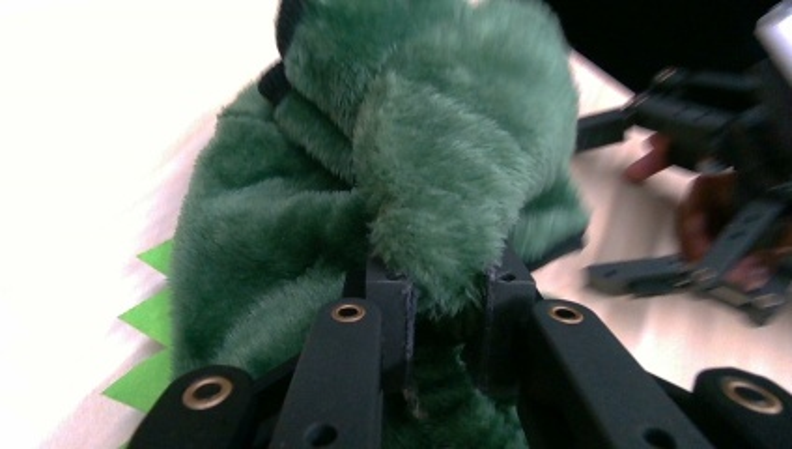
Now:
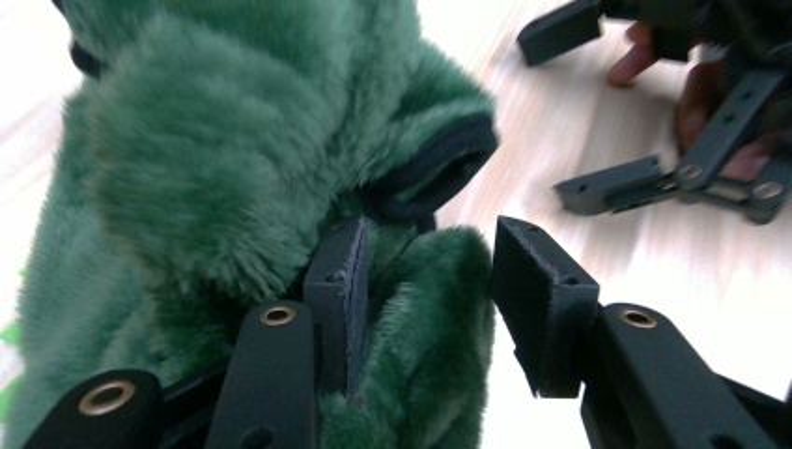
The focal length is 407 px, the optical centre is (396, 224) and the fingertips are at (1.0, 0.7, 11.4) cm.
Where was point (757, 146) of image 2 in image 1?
[752, 260]
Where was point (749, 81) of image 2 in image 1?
[754, 207]
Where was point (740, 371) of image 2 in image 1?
out of view
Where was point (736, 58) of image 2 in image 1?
[744, 187]
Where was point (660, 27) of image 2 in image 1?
[678, 142]
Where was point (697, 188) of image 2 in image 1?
[706, 288]
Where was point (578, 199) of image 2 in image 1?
[605, 281]
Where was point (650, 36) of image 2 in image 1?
[668, 146]
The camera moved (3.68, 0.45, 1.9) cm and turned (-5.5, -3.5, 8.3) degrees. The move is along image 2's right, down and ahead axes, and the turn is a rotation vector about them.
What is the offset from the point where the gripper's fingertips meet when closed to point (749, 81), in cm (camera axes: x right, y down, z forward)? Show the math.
Same point in image 1: (754, 207)
Lens distortion: small
Corrected for the turn = (754, 207) rotated by (5.5, 3.5, -8.3) degrees = (797, 108)
Parallax in x = 797 − 749 = 48 px
Pixels from centre = 797 − 396 = 401 px
Depth = (focal length × move right − pixels from centre × move ahead) / parallax = (407 × 3.68 − 401 × 1.9) / 48 = (1497.76 − 761.9) / 48 = 735.86 / 48 = 15.3 cm
Right of the camera ≈ 13.4 cm
Down from the camera ≈ -5.5 cm
From the fingertips = (right, down, depth) − fingertips = (13.4, -5.5, 15.3) − (1.0, 0.7, 11.4) = (12.4, -6.2, 3.9) cm
Would closing now pinch that exact spot? no
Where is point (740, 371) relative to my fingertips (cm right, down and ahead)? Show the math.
Same point in image 1: out of view, so can't triangulate
Estimated depth ≈ 17.0 cm
Right of the camera = (x − centre x) × depth / focal length = (740 − 396) × 17.0 / 407 = 14.4 cm
Down from the camera = (y − centre y) × depth / focal length = (371 − 224) × 17.0 / 407 = 6.1 cm
From the fingertips = (right, down, depth) − fingertips = (14.4, 6.1, 17.0) − (1.0, 0.7, 11.4) = (13.4, 5.4, 5.6) cm
Would closing now pinch that exact spot? no
